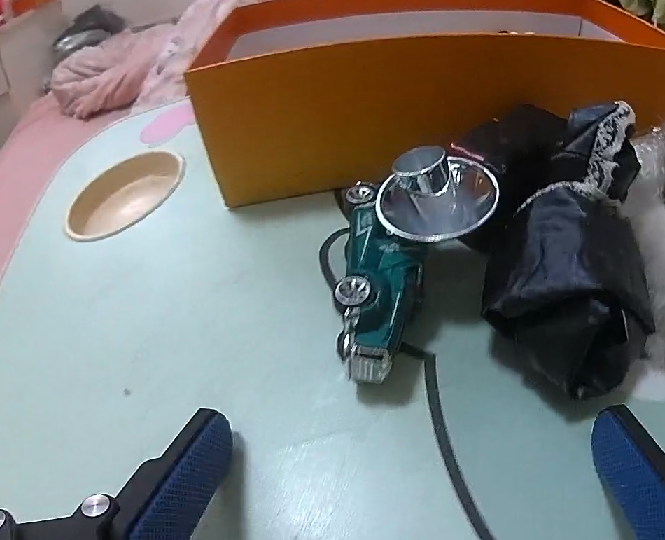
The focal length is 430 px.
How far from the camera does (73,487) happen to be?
0.119m

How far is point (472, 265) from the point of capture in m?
0.158

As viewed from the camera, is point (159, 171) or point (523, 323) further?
point (159, 171)

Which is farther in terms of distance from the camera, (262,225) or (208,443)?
(262,225)

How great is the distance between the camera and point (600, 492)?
9.2 cm

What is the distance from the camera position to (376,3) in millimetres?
238

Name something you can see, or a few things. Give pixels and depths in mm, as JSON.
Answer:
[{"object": "green toy car", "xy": [377, 280], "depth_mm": 125}, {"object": "pale green lap table", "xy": [146, 344], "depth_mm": 158}, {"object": "open orange box", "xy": [440, 119], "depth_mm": 166}]

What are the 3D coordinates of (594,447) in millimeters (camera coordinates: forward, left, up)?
(97, -71, -50)

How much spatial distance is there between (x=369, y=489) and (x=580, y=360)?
6.7cm

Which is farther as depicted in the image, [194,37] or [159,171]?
[194,37]

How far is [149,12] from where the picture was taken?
1.123 m

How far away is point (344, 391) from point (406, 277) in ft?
0.132

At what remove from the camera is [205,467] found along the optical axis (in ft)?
0.351

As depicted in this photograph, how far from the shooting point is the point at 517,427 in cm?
11.2

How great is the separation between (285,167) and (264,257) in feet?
0.131

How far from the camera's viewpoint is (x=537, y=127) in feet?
0.442

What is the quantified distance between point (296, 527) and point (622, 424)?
90 millimetres

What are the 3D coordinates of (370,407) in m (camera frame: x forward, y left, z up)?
(0.125, -0.011, -0.041)
